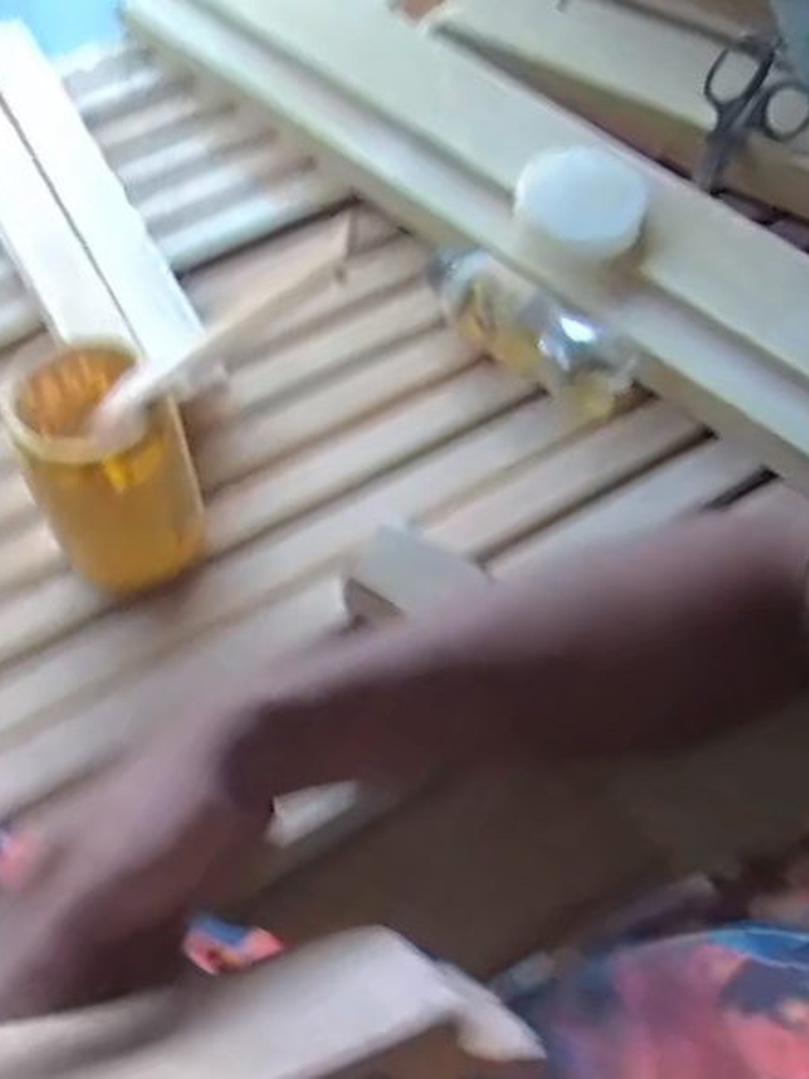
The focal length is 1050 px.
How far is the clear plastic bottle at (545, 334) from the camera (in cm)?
74.0
